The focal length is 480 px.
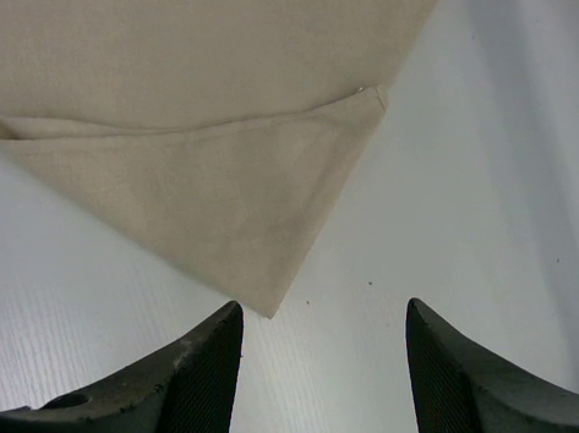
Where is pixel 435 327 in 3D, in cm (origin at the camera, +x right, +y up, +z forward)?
(3.6, -2.7, 11.3)

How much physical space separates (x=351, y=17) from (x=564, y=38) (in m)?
0.296

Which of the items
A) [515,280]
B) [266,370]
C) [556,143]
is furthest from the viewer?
[556,143]

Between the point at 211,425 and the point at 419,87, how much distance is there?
44.7cm

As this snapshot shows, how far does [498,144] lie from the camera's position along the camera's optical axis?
1.687ft

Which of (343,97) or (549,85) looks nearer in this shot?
(343,97)

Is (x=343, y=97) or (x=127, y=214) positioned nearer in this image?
(x=127, y=214)

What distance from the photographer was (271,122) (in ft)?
1.400

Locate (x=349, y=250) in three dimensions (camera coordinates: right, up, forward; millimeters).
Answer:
(55, -31, 436)

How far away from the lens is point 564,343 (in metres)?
0.509

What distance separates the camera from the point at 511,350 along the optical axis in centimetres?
48.3

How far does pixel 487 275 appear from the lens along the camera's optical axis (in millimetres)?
485

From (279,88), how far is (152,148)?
0.408 feet

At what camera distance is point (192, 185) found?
0.396 m

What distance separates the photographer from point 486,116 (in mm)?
513

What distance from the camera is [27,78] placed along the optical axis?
37.0 cm

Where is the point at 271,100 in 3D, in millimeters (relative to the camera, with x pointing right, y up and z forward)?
(-15, 101, 431)

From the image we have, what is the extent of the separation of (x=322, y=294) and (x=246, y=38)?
9.21 inches

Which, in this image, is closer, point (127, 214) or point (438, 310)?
point (127, 214)

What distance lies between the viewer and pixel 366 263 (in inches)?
17.32

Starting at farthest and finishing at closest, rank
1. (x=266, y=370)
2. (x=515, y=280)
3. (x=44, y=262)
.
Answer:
(x=515, y=280) > (x=266, y=370) > (x=44, y=262)

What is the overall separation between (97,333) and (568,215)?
50.8 centimetres

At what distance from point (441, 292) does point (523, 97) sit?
253mm
